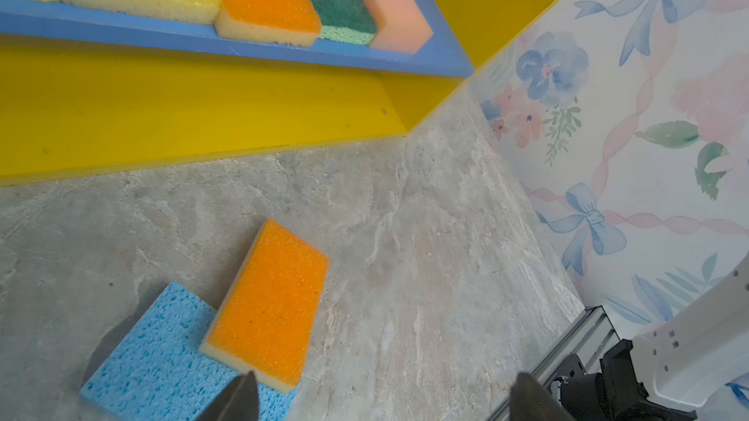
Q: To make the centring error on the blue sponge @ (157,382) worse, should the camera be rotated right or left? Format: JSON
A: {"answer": "right"}
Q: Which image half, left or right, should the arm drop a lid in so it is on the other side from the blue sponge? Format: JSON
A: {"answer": "right"}
